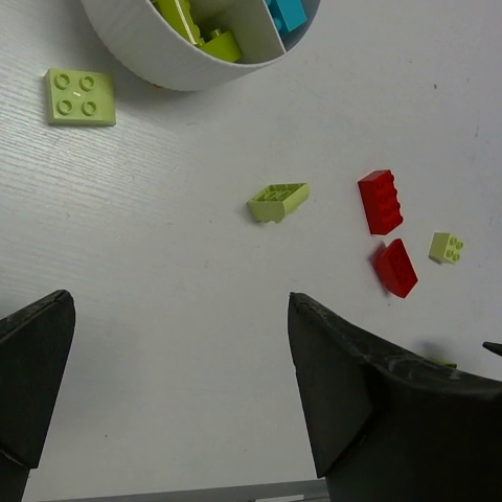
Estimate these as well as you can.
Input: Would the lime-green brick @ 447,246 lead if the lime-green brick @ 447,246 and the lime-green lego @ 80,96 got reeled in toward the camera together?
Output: no
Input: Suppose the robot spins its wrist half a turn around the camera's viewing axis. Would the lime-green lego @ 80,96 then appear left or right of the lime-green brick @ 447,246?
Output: right
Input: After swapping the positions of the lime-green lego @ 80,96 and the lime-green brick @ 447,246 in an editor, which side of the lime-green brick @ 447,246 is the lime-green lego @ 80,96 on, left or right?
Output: right
